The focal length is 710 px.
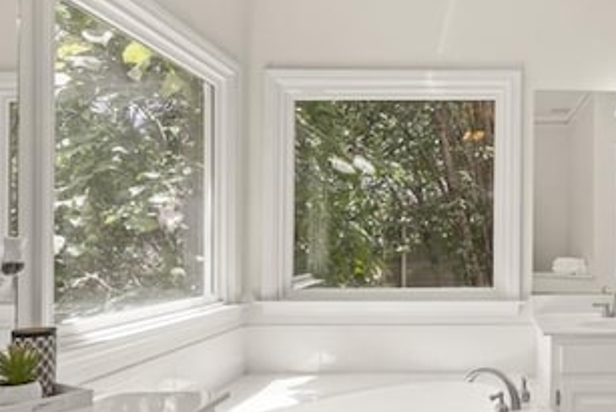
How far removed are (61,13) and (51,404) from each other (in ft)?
4.38

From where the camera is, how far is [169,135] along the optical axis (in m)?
3.19

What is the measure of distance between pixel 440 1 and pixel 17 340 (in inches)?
103

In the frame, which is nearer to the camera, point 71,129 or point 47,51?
point 47,51

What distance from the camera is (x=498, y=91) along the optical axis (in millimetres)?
3524

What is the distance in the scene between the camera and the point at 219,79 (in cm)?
350

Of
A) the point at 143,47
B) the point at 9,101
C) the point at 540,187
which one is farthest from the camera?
the point at 540,187

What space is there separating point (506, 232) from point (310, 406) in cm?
131

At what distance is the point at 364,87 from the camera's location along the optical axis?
3.65m

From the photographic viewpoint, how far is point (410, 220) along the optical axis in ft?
12.0

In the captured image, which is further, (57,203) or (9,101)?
(57,203)

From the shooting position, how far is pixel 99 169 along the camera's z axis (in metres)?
2.71

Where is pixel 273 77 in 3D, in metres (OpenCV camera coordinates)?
(-0.15, -0.65, 3.70)

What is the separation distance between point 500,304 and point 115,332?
183 cm

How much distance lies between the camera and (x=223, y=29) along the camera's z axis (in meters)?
3.41

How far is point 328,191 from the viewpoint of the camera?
3741 mm

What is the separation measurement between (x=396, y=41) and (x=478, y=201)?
918 millimetres

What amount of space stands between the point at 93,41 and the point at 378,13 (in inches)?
59.7

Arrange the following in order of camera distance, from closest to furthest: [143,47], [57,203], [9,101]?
[9,101]
[57,203]
[143,47]

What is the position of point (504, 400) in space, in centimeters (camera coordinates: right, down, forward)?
(75, 75, 262)

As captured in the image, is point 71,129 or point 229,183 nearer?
point 71,129

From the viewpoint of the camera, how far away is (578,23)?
3445 millimetres

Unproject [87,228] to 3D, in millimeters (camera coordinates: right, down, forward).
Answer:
(-750, 81, 2645)
